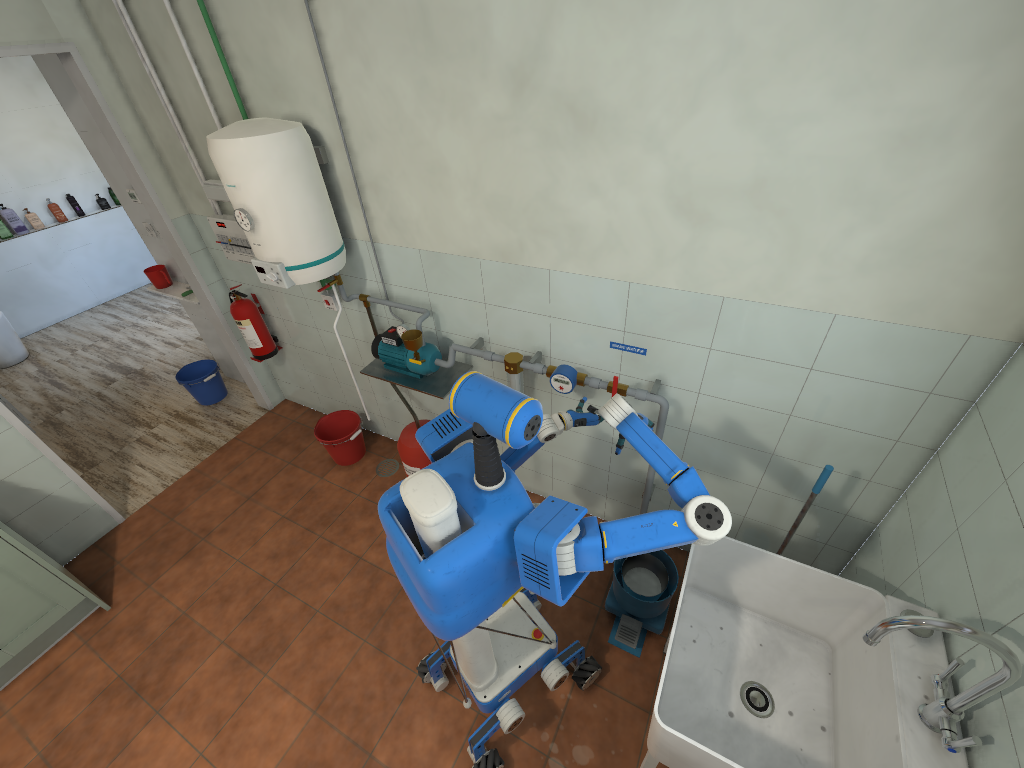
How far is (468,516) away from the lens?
1016mm

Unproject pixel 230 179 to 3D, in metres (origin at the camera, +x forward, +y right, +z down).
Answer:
(1.601, -1.019, -0.740)

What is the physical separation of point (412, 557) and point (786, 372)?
4.207ft

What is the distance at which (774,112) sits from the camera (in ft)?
3.533

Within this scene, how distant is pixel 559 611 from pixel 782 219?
5.871ft

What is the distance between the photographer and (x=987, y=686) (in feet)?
2.758

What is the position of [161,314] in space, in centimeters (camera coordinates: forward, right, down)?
(464.1, -367.6, -72.9)

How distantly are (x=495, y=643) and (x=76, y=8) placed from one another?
10.522 ft

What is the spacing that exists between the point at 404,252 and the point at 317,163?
0.461 metres

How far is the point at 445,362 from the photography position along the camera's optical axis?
6.625ft

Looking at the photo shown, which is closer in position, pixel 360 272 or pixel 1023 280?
pixel 1023 280

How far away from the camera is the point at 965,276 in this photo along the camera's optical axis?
1.091 metres

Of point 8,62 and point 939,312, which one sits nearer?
point 939,312

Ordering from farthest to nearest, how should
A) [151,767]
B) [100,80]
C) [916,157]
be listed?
[100,80], [151,767], [916,157]

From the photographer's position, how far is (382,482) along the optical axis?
269.8 centimetres

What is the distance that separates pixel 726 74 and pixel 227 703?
9.189 feet

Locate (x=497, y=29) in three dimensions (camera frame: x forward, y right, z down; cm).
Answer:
(125.0, -4.1, -100.1)

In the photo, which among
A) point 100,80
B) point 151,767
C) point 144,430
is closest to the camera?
point 151,767

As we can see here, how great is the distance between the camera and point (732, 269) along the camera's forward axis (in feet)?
4.379

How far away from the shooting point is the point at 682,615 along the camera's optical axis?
1.471m

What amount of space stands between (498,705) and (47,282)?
5.940 metres

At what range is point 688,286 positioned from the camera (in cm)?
142.8

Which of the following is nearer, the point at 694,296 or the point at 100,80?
the point at 694,296
